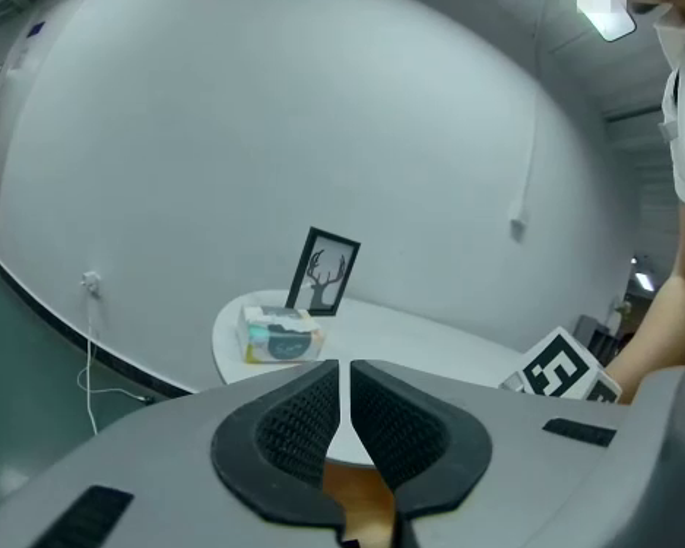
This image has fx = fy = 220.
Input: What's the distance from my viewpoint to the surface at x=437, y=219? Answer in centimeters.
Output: 82.1
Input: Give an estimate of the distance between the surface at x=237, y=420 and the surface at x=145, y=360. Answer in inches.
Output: 46.5
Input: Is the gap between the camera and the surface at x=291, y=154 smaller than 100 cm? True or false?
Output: true
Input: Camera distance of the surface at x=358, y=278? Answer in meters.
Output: 0.826
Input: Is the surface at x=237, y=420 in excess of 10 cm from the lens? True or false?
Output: false
